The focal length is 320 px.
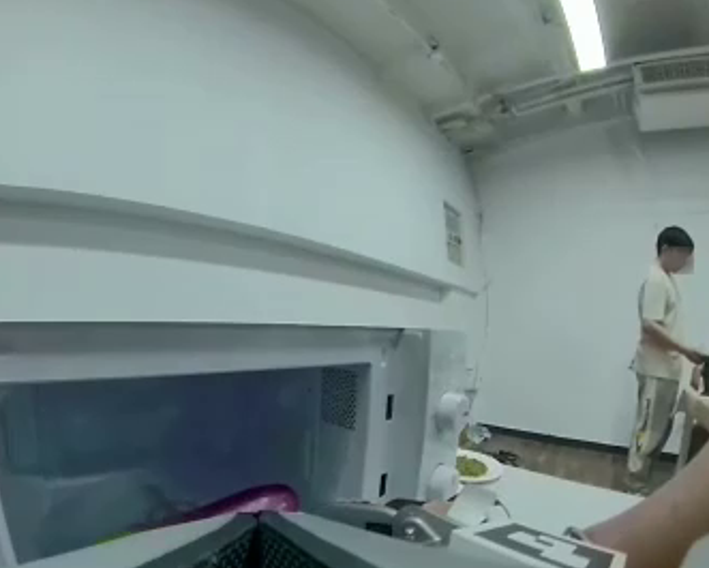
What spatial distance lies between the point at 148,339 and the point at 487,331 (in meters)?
3.78

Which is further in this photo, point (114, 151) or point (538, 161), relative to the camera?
point (538, 161)

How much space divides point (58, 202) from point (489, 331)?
12.304 feet

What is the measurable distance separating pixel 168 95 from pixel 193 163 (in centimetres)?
32.6

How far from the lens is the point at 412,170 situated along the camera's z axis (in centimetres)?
269.4

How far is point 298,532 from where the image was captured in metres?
0.07

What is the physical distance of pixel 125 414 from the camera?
333 millimetres

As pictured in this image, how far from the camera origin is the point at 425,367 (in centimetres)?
29.7

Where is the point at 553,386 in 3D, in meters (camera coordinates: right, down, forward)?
(2.022, 0.916, 3.053)

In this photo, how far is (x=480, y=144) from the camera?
12.382 ft

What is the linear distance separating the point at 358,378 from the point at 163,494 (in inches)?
11.02

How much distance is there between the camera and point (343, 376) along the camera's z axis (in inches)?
11.86

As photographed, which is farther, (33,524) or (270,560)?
(33,524)

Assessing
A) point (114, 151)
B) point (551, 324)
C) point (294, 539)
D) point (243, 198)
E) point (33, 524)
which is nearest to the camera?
point (294, 539)

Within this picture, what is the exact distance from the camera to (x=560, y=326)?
3134 millimetres

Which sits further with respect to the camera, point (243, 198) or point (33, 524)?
point (243, 198)

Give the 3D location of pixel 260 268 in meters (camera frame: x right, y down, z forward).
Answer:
(-0.450, -0.083, 1.545)

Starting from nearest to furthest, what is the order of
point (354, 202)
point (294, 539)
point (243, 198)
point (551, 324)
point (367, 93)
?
point (294, 539)
point (243, 198)
point (354, 202)
point (367, 93)
point (551, 324)

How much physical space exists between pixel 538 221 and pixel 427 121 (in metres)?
1.50

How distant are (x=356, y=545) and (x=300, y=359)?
0.16 meters

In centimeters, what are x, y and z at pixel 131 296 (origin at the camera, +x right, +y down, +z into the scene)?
(-83.2, 1.8, 104.4)

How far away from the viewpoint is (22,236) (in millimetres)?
754

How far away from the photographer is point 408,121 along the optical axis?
2793 millimetres
